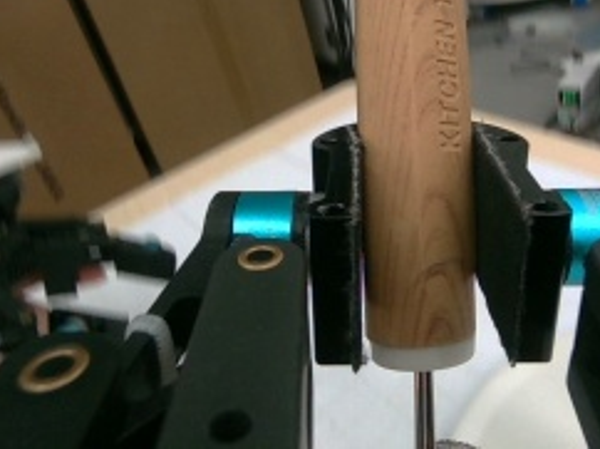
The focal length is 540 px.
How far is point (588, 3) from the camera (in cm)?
267.1
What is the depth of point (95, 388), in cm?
4.6
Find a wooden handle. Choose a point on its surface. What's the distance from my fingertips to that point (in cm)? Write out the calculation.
Where the fingertips would meet: pixel (401, 182), depth ≈ 11.2 cm
Wooden handle: pixel (412, 45), depth ≈ 8.6 cm
Ahead = object depth − fingertip depth = 8.6 − 11.2 = -2.6 cm
Right of the fingertips ≈ 0.0 cm
Down from the fingertips ≈ -2.3 cm
Straight-line distance = √(ahead² + right² + down²) = √((-2.6)² + 0.0² + (-2.3)²) = 3.5 cm
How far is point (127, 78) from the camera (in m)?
1.704
